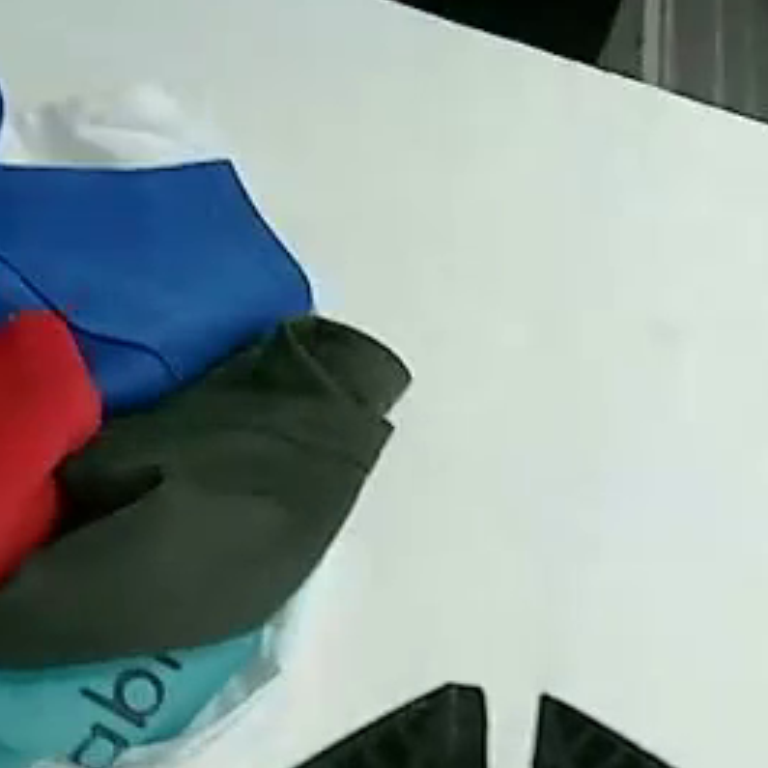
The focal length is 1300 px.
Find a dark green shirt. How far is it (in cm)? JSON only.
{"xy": [186, 514], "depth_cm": 28.0}
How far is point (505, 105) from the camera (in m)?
0.478
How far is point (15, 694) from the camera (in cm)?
27.6
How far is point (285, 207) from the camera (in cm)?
43.0
